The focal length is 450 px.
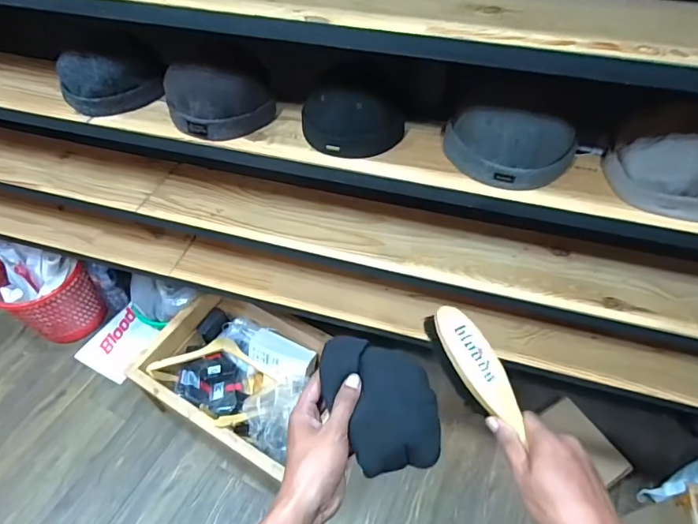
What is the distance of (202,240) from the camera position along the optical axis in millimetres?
1241

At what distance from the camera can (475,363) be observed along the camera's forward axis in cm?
48.8

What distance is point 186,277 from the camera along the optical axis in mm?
1162

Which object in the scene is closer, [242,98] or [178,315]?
[242,98]

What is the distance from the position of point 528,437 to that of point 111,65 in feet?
2.888

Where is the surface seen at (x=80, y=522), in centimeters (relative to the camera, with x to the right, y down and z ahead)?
(-81.7, 79.0, 136.4)

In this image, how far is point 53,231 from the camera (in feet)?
4.302

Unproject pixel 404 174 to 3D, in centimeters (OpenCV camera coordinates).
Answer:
(9.1, -14.4, 74.0)

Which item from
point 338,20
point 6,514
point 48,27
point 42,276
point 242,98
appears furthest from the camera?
point 42,276

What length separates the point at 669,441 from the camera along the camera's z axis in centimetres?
152.8

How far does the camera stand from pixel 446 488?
1415mm

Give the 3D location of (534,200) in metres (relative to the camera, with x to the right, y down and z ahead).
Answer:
(0.285, -0.095, 0.691)

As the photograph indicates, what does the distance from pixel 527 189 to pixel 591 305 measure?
306mm

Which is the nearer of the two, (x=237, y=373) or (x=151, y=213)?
(x=151, y=213)

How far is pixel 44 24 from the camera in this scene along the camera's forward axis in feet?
2.909

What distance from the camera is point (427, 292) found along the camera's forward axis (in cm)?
114.6

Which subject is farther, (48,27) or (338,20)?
(48,27)

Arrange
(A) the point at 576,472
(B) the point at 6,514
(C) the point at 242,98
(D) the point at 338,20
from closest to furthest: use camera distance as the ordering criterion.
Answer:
(A) the point at 576,472 < (D) the point at 338,20 < (C) the point at 242,98 < (B) the point at 6,514

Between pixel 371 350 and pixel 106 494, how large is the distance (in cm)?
137.0

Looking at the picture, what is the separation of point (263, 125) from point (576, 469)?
0.704 m

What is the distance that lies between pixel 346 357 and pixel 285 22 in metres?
0.423

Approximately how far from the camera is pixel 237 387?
1476 mm

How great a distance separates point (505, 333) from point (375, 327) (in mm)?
322
